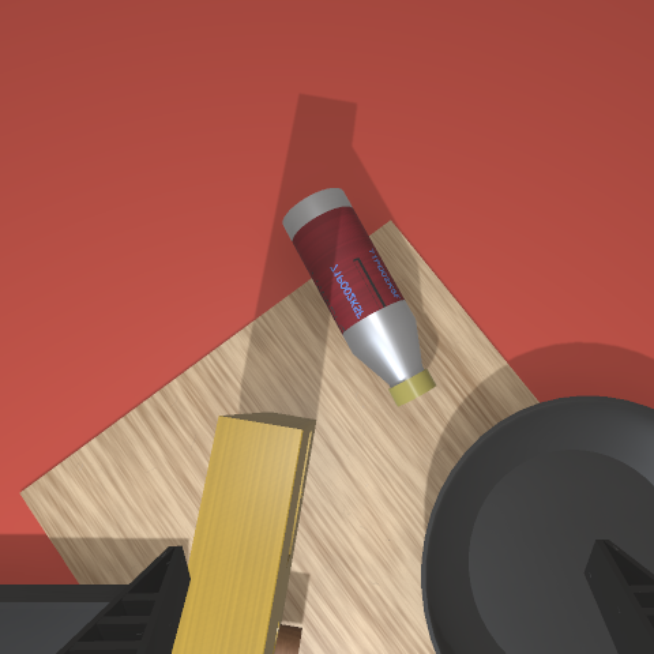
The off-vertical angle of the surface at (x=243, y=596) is 90 degrees.
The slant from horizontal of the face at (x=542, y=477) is 0 degrees.
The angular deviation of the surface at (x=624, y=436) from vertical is 59 degrees.
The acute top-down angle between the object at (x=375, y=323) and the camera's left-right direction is 62 degrees.
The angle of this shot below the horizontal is 81 degrees.
